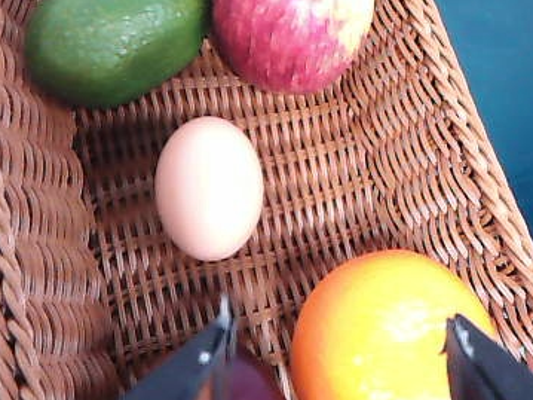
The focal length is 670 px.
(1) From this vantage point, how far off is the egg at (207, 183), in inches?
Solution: 10 inches
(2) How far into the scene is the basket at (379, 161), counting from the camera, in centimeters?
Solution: 32 centimeters
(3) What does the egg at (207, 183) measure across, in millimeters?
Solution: 42 millimeters
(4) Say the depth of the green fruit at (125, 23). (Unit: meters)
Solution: 0.27 meters
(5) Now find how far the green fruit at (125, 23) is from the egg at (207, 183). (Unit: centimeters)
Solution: 7 centimeters
